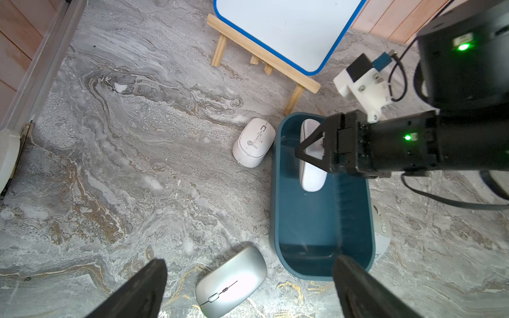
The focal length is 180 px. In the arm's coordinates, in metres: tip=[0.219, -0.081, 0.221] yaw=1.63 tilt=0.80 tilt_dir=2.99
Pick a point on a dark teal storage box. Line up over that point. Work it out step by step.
Dark teal storage box: at (320, 222)
Spot straight below the gripper: (223, 235)
Offset right in the picture ≈ 0.174 m
Offset up in the picture ≈ 0.017 m
Picture right, in the arm's axes = (cos(yaw), sin(yaw)) = (cos(1.63), sin(1.63)) = (-0.059, 0.998)
Picture up, in the arm's axes = (-sin(yaw), cos(yaw)) = (-0.998, -0.059)
Move = offset right * picture right + offset up * picture up = 0.174 * (-0.059, 0.998) + 0.017 * (-0.998, -0.059) = (-0.027, 0.173) m
Goal = tip + move = (0.219, -0.081) + (-0.027, 0.173) = (0.192, 0.092) m
Length of the move = sqrt((-0.027)^2 + 0.173^2) = 0.175 m
Lined up before the move (within 0.02 m)? 0.175 >= 0.02, so no
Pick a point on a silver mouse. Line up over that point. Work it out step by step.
Silver mouse: at (228, 284)
Spot straight below the gripper: (223, 235)
Offset right in the picture ≈ 0.008 m
Offset up in the picture ≈ -0.062 m
Picture right, in the arm's axes = (cos(yaw), sin(yaw)) = (cos(1.63), sin(1.63)) = (-0.059, 0.998)
Picture up, in the arm's axes = (-sin(yaw), cos(yaw)) = (-0.998, -0.059)
Move = offset right * picture right + offset up * picture up = 0.008 * (-0.059, 0.998) + (-0.062) * (-0.998, -0.059) = (0.061, 0.012) m
Goal = tip + move = (0.219, -0.081) + (0.061, 0.012) = (0.280, -0.069) m
Length of the move = sqrt(0.061^2 + 0.012^2) = 0.062 m
Lined up before the move (within 0.02 m)? 0.062 >= 0.02, so no
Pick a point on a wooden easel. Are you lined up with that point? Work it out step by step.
Wooden easel: at (228, 32)
Spot straight below the gripper: (223, 235)
Offset right in the picture ≈ -0.010 m (measured parallel to the ground, though from here the point appears right of the landing spot)
Offset up in the picture ≈ 0.304 m
Picture right, in the arm's axes = (cos(yaw), sin(yaw)) = (cos(1.63), sin(1.63)) = (-0.059, 0.998)
Picture up, in the arm's axes = (-sin(yaw), cos(yaw)) = (-0.998, -0.059)
Move = offset right * picture right + offset up * picture up = -0.010 * (-0.059, 0.998) + 0.304 * (-0.998, -0.059) = (-0.303, -0.028) m
Goal = tip + move = (0.219, -0.081) + (-0.303, -0.028) = (-0.084, -0.109) m
Length of the move = sqrt((-0.303)^2 + (-0.028)^2) = 0.304 m
Lined up (within 0.02 m)? 0.304 >= 0.02, so no
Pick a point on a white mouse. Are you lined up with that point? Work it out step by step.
White mouse: at (255, 140)
Spot straight below the gripper: (223, 235)
Offset right in the picture ≈ 0.046 m
Offset up in the picture ≈ 0.146 m
Picture right, in the arm's axes = (cos(yaw), sin(yaw)) = (cos(1.63), sin(1.63)) = (-0.059, 0.998)
Picture up, in the arm's axes = (-sin(yaw), cos(yaw)) = (-0.998, -0.059)
Move = offset right * picture right + offset up * picture up = 0.046 * (-0.059, 0.998) + 0.146 * (-0.998, -0.059) = (-0.148, 0.037) m
Goal = tip + move = (0.219, -0.081) + (-0.148, 0.037) = (0.071, -0.044) m
Length of the move = sqrt((-0.148)^2 + 0.037^2) = 0.153 m
Lined up (within 0.02 m)? 0.153 >= 0.02, so no
